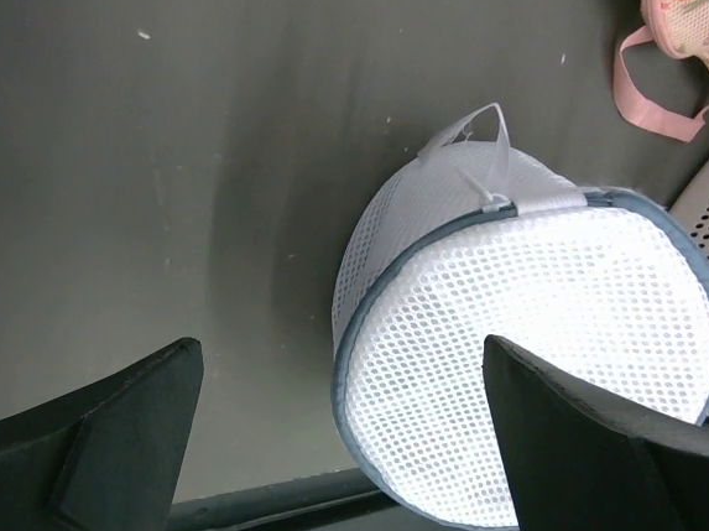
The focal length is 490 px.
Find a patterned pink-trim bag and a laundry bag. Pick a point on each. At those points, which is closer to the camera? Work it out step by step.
Patterned pink-trim bag: at (686, 17), depth ≈ 32.0 cm
Laundry bag: at (476, 244), depth ≈ 17.3 cm
Compare the depths: 17.3 < 32.0
Closer to the camera: laundry bag
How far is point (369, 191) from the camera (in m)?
0.274
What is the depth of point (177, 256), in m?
0.225
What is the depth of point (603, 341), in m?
0.196
